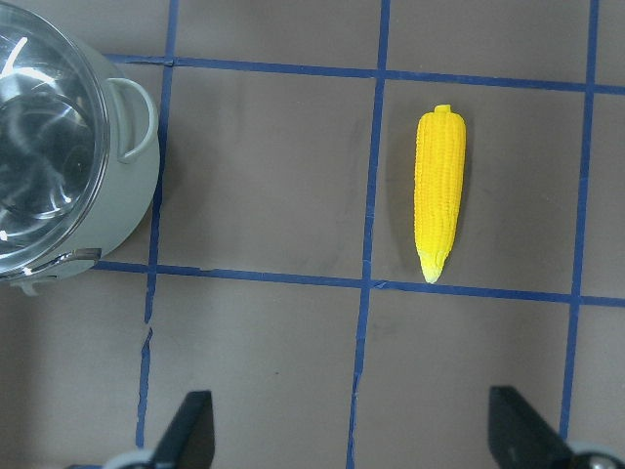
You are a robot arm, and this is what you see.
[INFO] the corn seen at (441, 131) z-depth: 47.1cm
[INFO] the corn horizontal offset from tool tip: right by 11.7cm
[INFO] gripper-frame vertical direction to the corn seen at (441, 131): up
